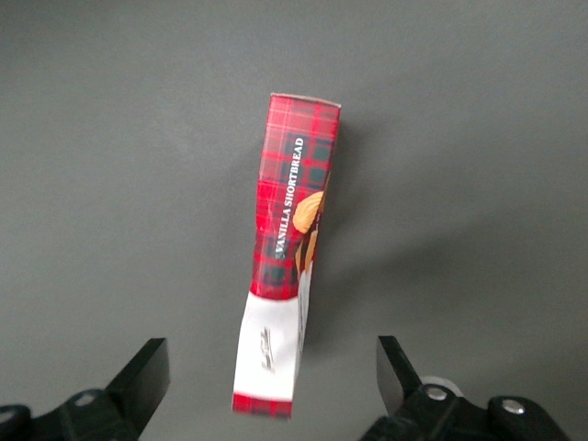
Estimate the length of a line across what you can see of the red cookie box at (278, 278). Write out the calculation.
Real size ≈ 19.8 cm
Edge pixels: (258, 413), (306, 96)
Size in the image = sqrt((306 - 258)^2 + (413 - 96)^2) = 321 px
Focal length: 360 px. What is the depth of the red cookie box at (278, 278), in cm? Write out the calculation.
Depth = focal length * real size / size in the image = 360 * 19.8 / 321 = 22.2 cm
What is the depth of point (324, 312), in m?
0.325
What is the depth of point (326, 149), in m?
0.191
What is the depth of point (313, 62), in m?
0.288
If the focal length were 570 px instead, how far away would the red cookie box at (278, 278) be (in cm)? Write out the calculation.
Depth = focal length * real size / size in the image = 570 * 19.8 / 321 = 35.2 cm
